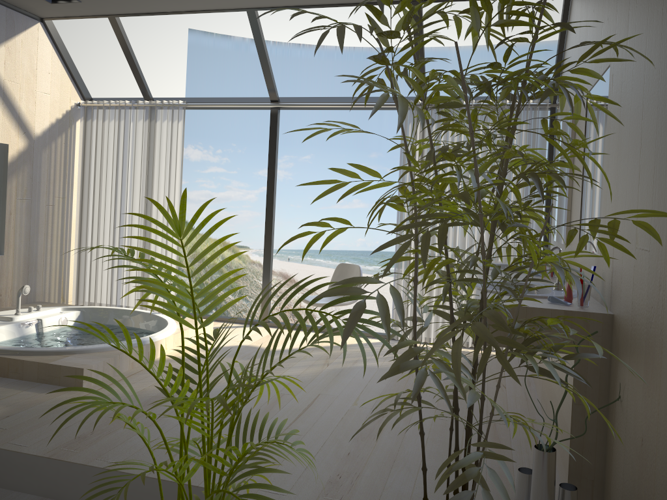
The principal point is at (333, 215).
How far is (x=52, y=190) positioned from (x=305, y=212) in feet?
33.6

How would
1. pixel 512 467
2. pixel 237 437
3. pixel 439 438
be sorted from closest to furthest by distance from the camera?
pixel 237 437 → pixel 512 467 → pixel 439 438

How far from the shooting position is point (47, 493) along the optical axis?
97.7 inches

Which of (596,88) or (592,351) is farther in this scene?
(596,88)

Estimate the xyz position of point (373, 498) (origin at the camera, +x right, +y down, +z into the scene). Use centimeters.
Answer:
(16, 112, 227)

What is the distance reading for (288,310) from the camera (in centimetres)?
141

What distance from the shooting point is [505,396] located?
3.66 meters

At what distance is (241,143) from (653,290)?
1408 cm

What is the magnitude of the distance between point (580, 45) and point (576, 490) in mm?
1682

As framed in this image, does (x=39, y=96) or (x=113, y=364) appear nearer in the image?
(x=113, y=364)

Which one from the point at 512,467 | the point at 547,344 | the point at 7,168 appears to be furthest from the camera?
the point at 7,168

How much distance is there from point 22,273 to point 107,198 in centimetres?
103

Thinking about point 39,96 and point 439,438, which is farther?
point 39,96

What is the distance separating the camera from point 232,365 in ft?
4.74

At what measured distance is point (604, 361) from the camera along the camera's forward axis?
7.44 ft

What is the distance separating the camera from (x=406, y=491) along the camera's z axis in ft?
7.70

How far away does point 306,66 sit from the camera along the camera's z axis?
15.5 meters

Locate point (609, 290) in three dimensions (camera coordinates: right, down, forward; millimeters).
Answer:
(1131, 306, 2365)

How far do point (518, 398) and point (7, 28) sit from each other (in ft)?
16.4

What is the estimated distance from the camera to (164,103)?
5.58 metres

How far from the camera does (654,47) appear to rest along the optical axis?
187cm

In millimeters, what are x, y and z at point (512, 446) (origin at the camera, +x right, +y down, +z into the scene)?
(885, 1146, 2853)

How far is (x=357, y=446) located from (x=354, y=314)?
6.26 ft
